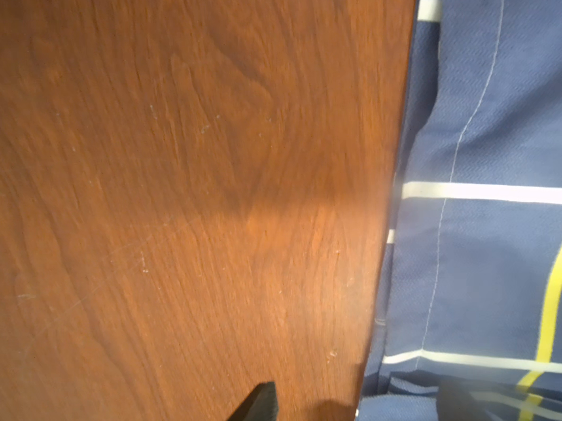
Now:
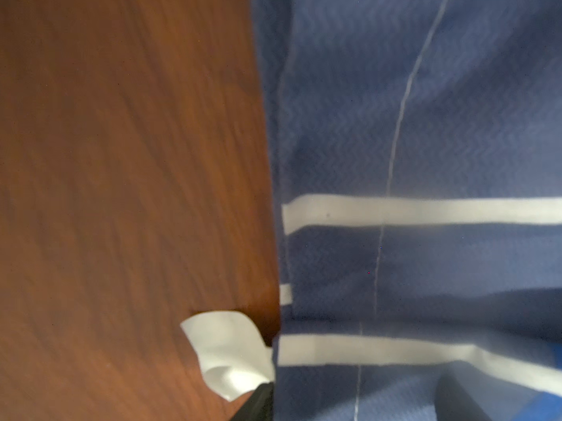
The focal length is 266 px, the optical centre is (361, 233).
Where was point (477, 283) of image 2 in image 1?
[498, 245]
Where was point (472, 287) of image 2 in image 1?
[495, 248]
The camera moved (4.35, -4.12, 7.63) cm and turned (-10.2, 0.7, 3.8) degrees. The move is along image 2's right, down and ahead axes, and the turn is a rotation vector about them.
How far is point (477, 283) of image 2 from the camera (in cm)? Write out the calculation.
Same point in image 1: (498, 245)
Lens distortion: small
Corrected for the turn = (498, 245) rotated by (10.2, -0.7, -3.8) degrees = (494, 188)
Parallax in y = 188 − 283 = -95 px
Pixels from centre = 188 − 233 = -45 px
Depth = (focal length × move down − pixels from centre × move ahead) ÷ parallax = (266 × (-4.12) − (-45) × 7.63) ÷ (-95) = (-1095.92 − (-343.35)) ÷ (-95) = -752.57 ÷ (-95) = 7.9 cm
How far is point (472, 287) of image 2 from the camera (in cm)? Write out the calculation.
Same point in image 1: (495, 248)
Lens distortion: small
Corrected for the turn = (495, 248) rotated by (10.2, -0.7, -3.8) degrees = (491, 192)
Parallax in y = 192 − 287 = -95 px
Pixels from centre = 192 − 233 = -41 px
Depth = (focal length × move down − pixels from centre × move ahead) ÷ parallax = (266 × (-4.12) − (-41) × 7.63) ÷ (-95) = (-1095.92 − (-312.83)) ÷ (-95) = -783.09 ÷ (-95) = 8.2 cm
